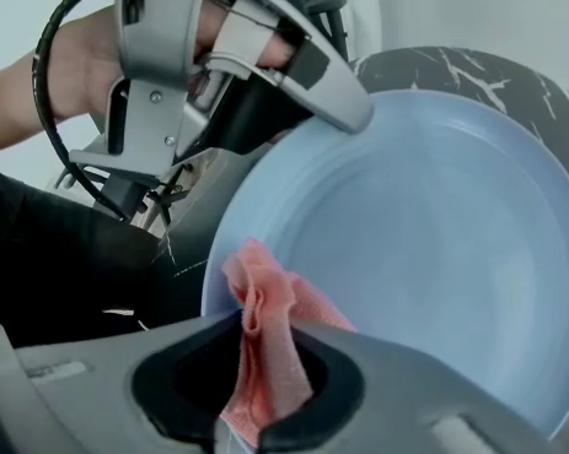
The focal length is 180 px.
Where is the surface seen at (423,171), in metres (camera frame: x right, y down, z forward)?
(0.096, -0.036, 0.112)

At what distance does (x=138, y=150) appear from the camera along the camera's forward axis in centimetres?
8.5

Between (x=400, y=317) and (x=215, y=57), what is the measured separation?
173mm

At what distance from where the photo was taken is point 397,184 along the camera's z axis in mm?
116

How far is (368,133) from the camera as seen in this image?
131 millimetres

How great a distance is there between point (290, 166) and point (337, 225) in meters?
0.049

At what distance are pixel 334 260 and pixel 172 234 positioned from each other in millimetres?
152

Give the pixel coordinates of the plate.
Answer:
(438, 259)

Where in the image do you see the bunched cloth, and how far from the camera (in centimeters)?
(273,327), 7.1 centimeters

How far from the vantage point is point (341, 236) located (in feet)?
0.389

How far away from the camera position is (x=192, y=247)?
0.152 meters

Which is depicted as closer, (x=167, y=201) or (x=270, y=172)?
(x=270, y=172)

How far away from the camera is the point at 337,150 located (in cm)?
12.2

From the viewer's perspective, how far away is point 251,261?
10.1cm

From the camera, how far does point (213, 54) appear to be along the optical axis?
2.69 inches

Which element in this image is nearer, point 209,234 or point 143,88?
point 143,88

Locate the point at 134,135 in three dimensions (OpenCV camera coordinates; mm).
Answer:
(-87, -54, 80)

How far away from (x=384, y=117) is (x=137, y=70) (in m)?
0.158
